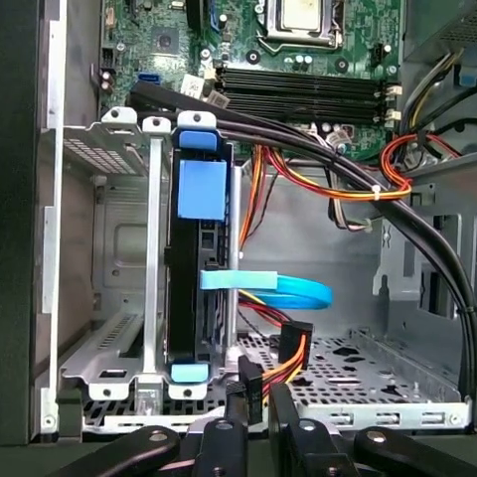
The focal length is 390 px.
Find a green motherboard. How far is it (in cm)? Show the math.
Location: (147, 35)
Endpoints: (102, 53), (397, 53)
Apparent span = 397 − 102 = 295 px
Actual span ≈ 24.3 cm
Distance from the camera = focal length × actual span ÷ apparent span = 390 × 24.3 ÷ 295 = 32.1 cm
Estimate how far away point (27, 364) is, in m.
0.15
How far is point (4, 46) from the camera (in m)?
0.15
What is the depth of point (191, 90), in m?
0.25
